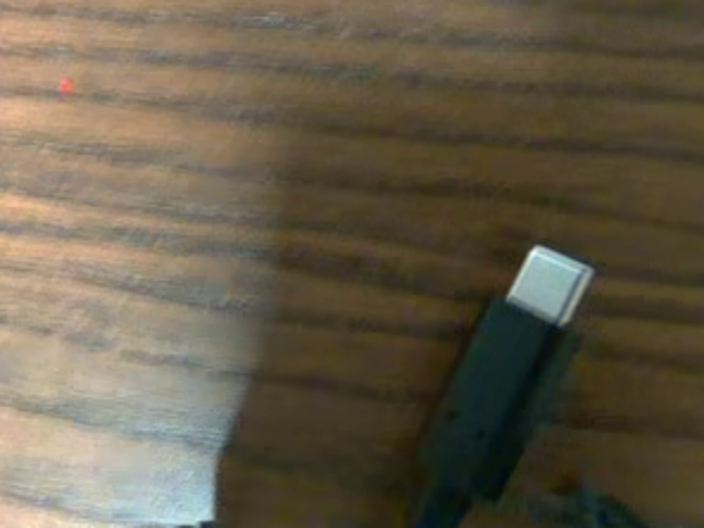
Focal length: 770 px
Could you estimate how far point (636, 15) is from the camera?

8.9 centimeters

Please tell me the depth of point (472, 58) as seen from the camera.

9.2 centimeters

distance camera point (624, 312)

9.2 centimeters

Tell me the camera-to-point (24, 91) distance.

10.1 centimeters

